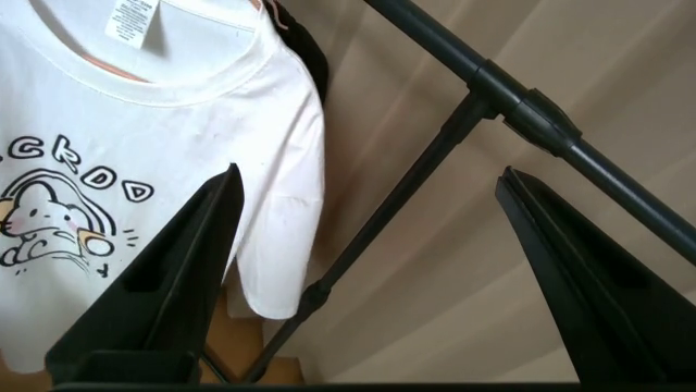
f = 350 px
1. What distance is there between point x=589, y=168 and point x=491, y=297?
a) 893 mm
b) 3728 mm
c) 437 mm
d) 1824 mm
c
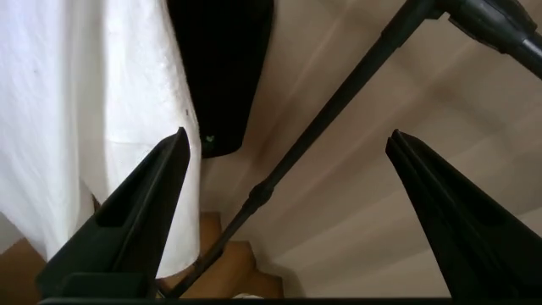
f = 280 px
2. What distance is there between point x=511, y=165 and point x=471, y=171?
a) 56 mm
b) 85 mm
a
